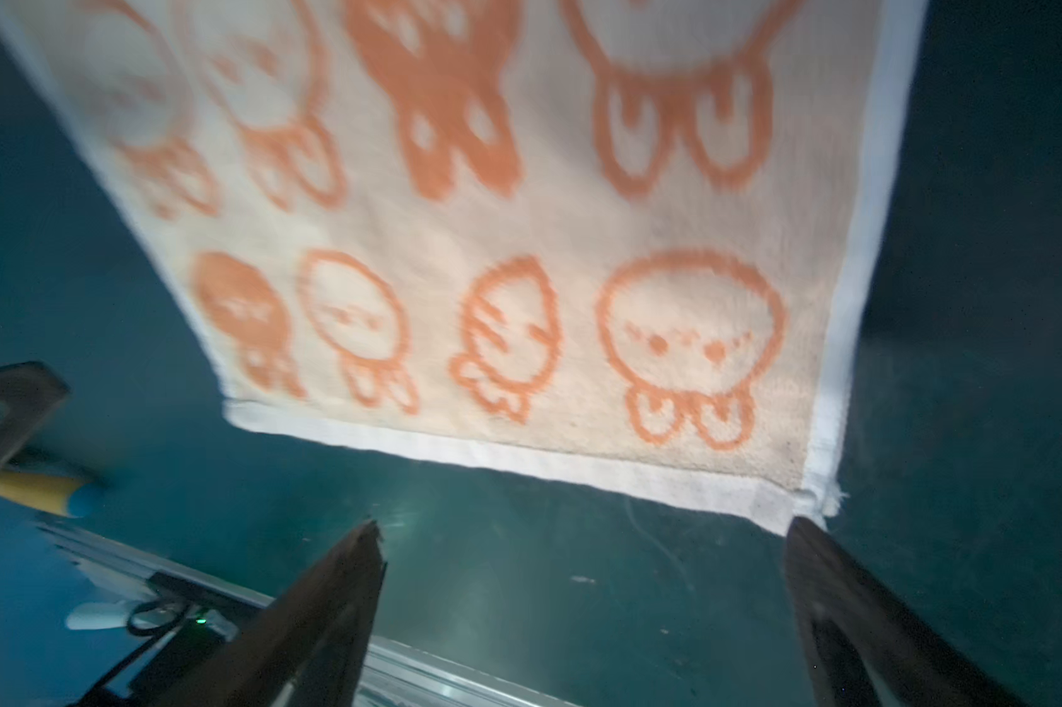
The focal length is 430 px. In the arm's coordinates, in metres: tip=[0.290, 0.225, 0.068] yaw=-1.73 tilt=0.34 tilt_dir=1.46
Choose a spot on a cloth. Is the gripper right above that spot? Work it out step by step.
Cloth: at (500, 196)
Spot straight below the gripper: (620, 398)
Gap right in the picture ~ -0.036 m
Gap up in the picture ~ 0.060 m
Picture right, in the arm's axes = (cos(yaw), sin(yaw)) = (cos(-1.73), sin(-1.73)) = (-0.159, -0.987)
Picture up, in the arm's axes = (-sin(yaw), cos(yaw)) = (0.987, -0.159)
Move = gap right * picture right + gap up * picture up = -0.036 * (-0.159, -0.987) + 0.060 * (0.987, -0.159) = (0.065, 0.026) m
New position = tip + move = (0.290, 0.225) + (0.065, 0.026) = (0.355, 0.251) m
Distance to move = sqrt(0.065**2 + 0.026**2) = 0.070 m
Lined up (within 0.02 m)? 0.070 >= 0.02, so no
